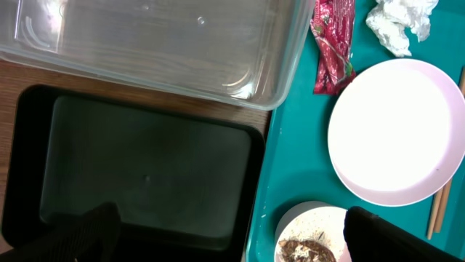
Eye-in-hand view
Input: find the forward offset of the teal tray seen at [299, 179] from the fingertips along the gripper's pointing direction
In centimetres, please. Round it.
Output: 18 centimetres
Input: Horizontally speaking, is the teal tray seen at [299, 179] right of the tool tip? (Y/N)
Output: Y
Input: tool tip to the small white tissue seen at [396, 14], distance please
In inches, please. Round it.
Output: 12 inches
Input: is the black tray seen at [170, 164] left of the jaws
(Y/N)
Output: Y
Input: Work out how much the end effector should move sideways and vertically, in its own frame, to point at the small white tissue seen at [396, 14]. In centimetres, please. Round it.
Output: right: 19 centimetres and up: 7 centimetres
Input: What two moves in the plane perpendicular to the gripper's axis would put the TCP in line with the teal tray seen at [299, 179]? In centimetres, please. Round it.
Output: right: 9 centimetres and down: 12 centimetres
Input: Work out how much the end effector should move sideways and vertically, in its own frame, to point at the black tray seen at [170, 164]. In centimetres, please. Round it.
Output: left: 8 centimetres and down: 10 centimetres
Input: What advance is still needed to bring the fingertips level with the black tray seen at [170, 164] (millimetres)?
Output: 185 millimetres
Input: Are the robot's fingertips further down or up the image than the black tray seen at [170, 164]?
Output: down
